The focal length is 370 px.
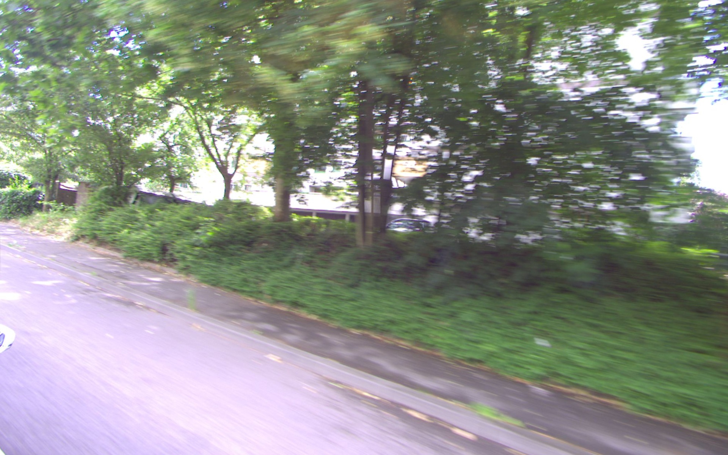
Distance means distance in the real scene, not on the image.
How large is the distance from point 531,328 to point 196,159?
16.7m

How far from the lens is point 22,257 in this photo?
890cm

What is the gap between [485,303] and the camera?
228 inches

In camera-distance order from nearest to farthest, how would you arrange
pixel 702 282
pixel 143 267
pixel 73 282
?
pixel 702 282
pixel 73 282
pixel 143 267

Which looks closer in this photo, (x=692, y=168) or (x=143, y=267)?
(x=692, y=168)

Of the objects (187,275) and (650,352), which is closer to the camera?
(650,352)

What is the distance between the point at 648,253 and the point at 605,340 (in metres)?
3.62

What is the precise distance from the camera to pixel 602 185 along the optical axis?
25.6 ft

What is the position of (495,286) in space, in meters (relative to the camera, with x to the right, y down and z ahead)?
(2.21, 0.79, 6.36)

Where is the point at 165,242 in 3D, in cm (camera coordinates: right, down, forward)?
(-502, 12, 938)

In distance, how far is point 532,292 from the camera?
686 cm

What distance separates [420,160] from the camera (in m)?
7.66

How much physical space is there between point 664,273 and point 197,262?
9.15m

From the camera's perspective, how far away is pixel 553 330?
5.37 meters

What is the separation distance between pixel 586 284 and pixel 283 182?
802 centimetres

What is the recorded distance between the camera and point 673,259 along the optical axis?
657 cm

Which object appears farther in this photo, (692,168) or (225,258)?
(225,258)

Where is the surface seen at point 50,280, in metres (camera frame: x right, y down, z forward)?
(-5.83, 0.76, 6.92)

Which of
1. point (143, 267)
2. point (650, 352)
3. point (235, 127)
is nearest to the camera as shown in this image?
point (650, 352)

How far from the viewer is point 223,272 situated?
26.5 feet

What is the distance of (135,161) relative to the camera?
38.5 ft

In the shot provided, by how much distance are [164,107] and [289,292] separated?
351cm

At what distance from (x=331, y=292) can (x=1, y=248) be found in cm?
935
